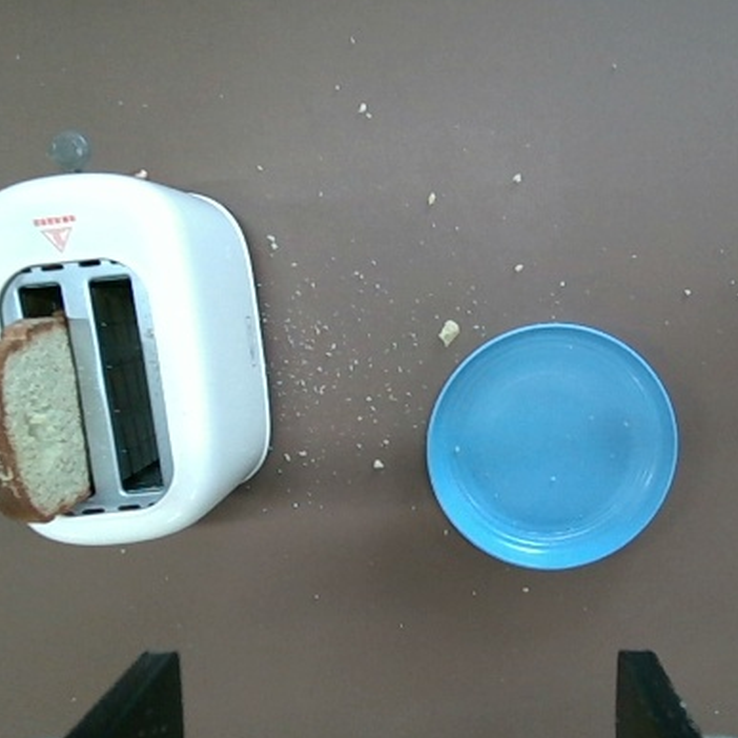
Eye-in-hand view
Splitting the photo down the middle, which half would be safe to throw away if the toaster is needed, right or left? right
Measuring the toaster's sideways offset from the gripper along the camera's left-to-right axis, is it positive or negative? negative
